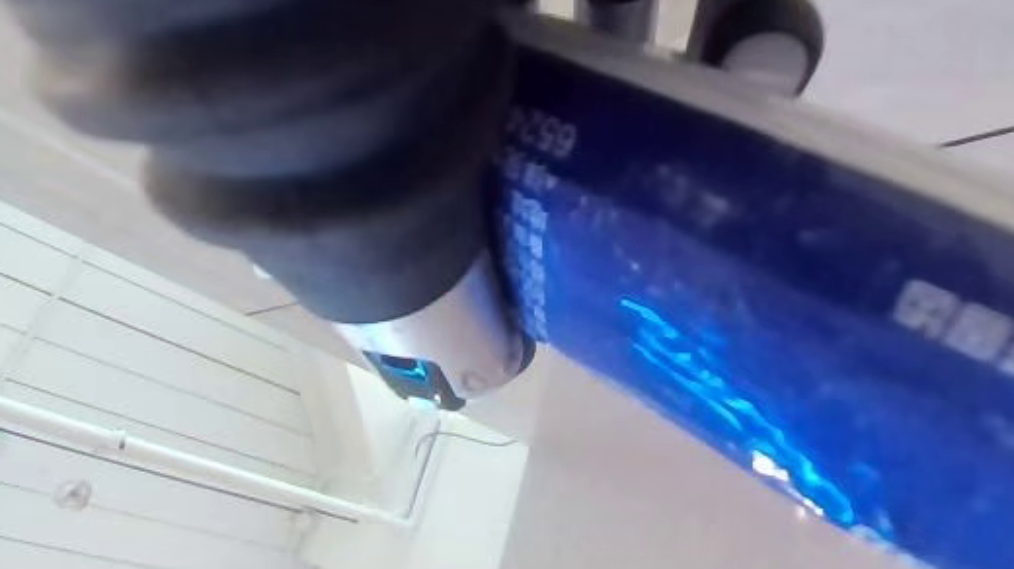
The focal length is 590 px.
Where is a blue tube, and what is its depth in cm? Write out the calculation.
Pixel: (831, 382)
Edges: (760, 478), (936, 152)
Size in pixels = √((936 - 760)² + (478 - 152)²) = 370 px
True size ≈ 4.7 cm
Distance from the camera = focal length × true size / size in pixels = 590 × 4.7 / 370 = 7.5 cm
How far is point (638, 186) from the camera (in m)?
0.08
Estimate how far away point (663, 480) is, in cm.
82.6
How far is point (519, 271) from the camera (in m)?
0.09
